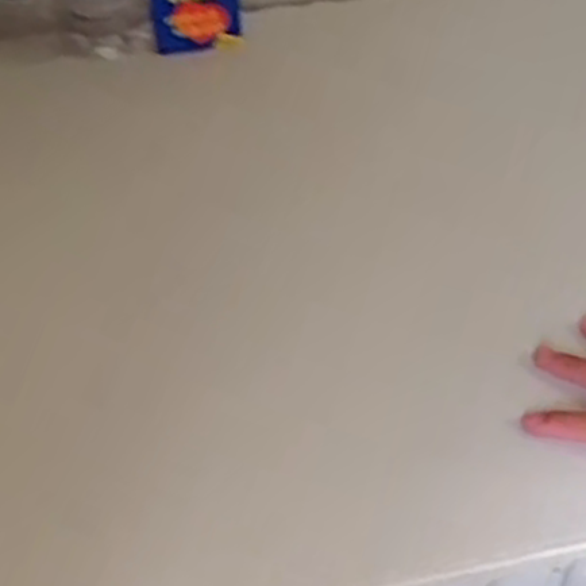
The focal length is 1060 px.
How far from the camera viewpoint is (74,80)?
0.883m

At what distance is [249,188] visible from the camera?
950 mm

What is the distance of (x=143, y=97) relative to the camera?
0.900 metres

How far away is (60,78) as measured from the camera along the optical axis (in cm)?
88.1

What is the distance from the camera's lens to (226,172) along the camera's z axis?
94.2 cm

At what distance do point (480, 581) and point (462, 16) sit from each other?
605 millimetres

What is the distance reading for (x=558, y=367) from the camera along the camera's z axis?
583 mm

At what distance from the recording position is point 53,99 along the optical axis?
2.915ft

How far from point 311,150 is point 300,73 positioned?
73 millimetres

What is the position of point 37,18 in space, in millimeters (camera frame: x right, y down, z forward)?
(-204, -220, 849)

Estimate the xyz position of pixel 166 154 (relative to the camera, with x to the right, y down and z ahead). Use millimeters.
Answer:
(-110, -122, 932)

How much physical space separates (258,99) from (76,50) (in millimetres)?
159

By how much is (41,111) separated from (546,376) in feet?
1.654

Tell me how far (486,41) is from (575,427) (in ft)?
1.668

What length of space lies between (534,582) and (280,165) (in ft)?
1.704

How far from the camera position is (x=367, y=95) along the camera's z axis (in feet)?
3.040

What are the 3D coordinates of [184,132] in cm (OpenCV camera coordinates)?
(-9.4, -14.0, 92.2)

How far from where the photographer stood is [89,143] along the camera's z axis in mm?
912
